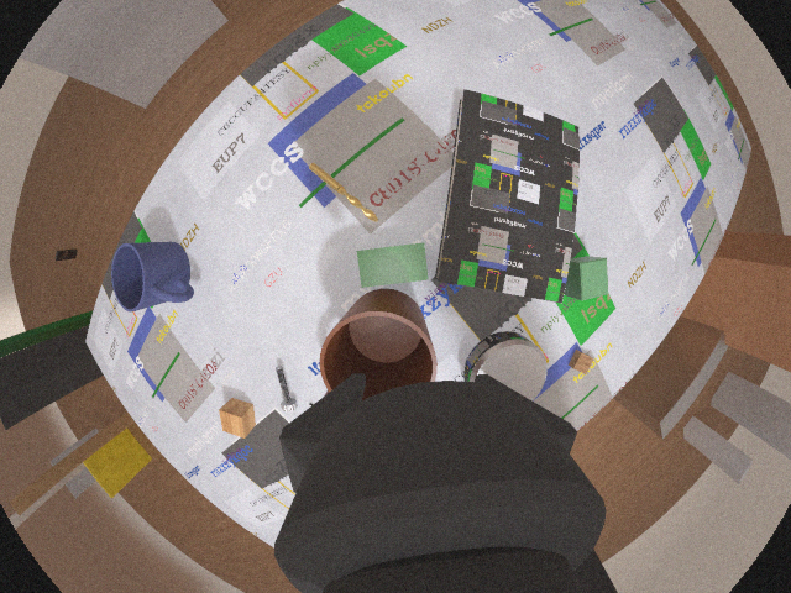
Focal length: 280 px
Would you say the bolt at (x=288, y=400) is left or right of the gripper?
Easy: left.

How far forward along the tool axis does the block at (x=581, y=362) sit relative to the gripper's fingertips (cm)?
It's 13.4 cm.

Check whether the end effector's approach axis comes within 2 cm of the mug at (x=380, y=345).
No.

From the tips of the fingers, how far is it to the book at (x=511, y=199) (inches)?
Something like 7.4 in.

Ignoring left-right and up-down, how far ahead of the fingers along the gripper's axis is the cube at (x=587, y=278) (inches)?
4.2 in from the fingertips.

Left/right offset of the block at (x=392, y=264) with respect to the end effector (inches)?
Close to 0.7 in to the left.

